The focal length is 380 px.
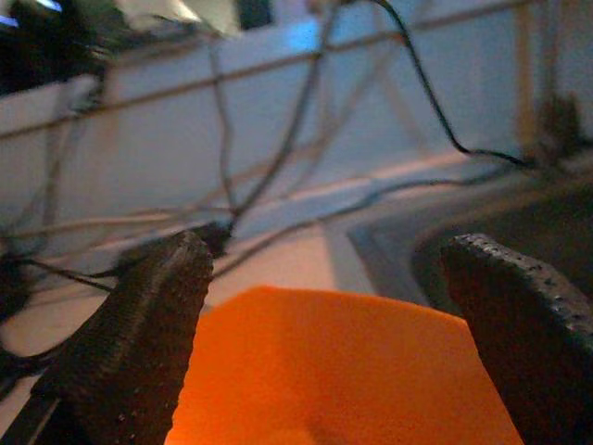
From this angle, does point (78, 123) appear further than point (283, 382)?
Yes

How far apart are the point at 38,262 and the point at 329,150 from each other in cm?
40.4

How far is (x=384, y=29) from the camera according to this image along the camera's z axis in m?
0.406

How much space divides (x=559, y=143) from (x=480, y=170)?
8.8 cm

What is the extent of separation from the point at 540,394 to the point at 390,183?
43.9 cm

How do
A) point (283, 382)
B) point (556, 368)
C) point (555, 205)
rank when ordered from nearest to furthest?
point (556, 368), point (283, 382), point (555, 205)

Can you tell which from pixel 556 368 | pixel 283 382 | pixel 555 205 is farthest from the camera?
pixel 555 205

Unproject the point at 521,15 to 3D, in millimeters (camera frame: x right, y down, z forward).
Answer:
(255, -248, 425)

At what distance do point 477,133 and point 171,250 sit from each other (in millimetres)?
487

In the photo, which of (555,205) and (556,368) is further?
(555,205)

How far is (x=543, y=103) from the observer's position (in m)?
0.427

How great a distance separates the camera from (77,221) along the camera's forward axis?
480 mm

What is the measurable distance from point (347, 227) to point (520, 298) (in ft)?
1.262

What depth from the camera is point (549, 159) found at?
0.440m

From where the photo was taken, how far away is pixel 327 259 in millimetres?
402

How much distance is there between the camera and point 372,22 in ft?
1.326

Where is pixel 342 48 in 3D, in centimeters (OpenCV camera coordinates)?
(4.7, -20.4, 41.9)

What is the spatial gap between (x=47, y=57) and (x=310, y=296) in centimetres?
46.9

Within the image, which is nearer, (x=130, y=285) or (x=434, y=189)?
(x=130, y=285)

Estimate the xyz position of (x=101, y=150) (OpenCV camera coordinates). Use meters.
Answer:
(-0.241, -0.095, 0.448)

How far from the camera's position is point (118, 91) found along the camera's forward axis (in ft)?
1.382

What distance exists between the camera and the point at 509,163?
1.568 ft

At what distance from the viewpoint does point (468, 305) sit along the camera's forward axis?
0.091 meters
